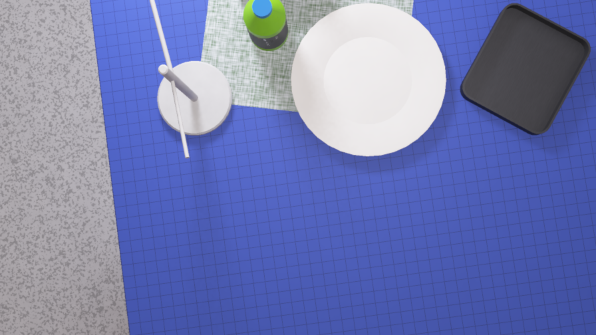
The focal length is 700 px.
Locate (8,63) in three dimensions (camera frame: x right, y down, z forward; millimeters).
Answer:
(-892, -320, 2157)

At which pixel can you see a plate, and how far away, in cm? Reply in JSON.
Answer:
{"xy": [368, 79], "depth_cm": 120.4}

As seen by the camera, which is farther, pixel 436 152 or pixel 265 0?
pixel 436 152

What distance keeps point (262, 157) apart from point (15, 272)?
125.2 cm

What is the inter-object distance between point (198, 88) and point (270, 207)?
9.35 inches

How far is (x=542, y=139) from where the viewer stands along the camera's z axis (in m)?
1.194

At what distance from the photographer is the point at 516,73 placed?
1.199m

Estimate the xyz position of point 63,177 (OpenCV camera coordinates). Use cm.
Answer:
(-71.3, 3.1, 213.0)

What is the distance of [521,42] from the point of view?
3.943 ft

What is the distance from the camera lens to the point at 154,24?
1226 mm

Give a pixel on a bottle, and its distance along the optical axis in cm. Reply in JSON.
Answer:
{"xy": [266, 23], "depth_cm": 109.1}

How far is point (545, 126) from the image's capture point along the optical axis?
1.192 m

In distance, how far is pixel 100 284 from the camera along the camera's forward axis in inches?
82.94

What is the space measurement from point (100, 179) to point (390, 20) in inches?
48.49

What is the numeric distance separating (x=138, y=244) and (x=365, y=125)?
440 millimetres

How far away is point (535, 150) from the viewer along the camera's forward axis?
1.193m

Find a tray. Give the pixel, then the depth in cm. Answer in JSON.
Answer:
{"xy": [525, 69], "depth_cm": 119.9}

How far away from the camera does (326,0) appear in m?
1.219

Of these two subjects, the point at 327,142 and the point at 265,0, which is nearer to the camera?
the point at 265,0
